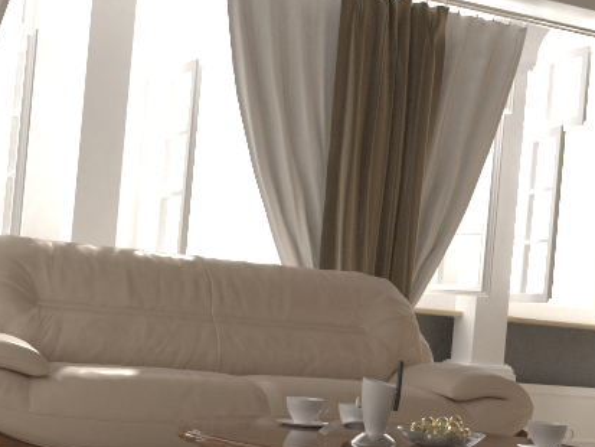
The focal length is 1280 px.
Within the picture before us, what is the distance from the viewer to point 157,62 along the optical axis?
20.8ft

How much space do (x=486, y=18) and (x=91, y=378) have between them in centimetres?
342

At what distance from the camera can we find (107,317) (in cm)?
451

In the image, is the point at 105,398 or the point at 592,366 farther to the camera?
the point at 592,366

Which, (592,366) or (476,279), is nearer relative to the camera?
(476,279)

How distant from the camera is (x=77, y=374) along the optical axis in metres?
3.97

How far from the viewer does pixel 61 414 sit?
12.7ft

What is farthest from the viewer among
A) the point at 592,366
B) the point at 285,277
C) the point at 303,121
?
the point at 592,366

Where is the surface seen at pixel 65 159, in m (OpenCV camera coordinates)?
(-1.08, -0.29, 6.06)

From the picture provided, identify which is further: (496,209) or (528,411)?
(496,209)

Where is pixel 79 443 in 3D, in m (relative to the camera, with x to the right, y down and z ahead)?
(-0.66, 0.67, 3.89)

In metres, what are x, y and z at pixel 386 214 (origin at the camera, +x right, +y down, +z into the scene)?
(0.41, -0.04, 5.87)

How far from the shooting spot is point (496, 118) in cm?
617

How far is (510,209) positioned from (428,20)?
1204mm

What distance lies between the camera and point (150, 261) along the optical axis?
15.6 feet

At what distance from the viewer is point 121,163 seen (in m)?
5.79

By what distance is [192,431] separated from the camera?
311 centimetres

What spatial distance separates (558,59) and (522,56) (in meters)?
0.29

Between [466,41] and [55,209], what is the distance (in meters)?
2.10

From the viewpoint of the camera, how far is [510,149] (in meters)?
6.64

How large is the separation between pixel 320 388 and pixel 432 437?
122 centimetres

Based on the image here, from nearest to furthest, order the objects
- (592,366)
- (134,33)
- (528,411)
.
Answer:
(528,411)
(134,33)
(592,366)

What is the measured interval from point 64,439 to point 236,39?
2.34m
